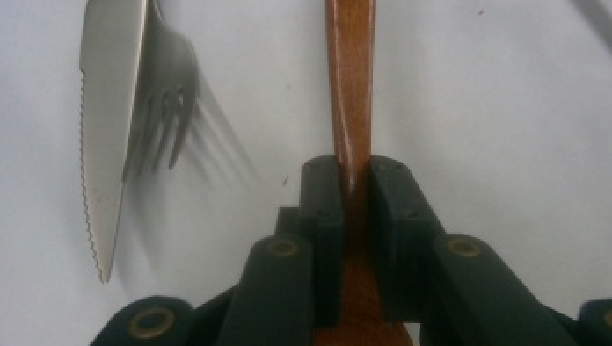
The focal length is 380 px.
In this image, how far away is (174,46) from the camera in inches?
5.46

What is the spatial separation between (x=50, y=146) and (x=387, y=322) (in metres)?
0.14

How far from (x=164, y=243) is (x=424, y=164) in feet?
0.31

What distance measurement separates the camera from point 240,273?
0.13 metres

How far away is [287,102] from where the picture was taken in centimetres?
13.4

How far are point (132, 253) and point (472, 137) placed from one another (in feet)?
0.41

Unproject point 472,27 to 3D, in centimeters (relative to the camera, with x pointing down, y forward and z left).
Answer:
(-5.0, 12.7, -5.7)

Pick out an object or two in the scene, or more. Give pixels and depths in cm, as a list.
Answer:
- reddish-brown wooden spoon (350,55): 9.2 cm

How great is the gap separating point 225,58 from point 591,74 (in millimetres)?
125

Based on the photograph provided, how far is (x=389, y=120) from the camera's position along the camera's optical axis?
0.13 meters

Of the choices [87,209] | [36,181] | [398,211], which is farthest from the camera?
[36,181]

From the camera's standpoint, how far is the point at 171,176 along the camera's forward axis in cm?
13.8

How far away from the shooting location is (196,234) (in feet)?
0.45

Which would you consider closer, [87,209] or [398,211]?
[398,211]

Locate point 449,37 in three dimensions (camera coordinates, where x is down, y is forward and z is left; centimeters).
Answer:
(-4.7, 12.8, -4.9)

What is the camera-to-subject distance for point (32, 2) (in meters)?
0.15

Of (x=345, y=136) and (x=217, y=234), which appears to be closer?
(x=345, y=136)

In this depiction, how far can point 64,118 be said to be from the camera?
145 millimetres
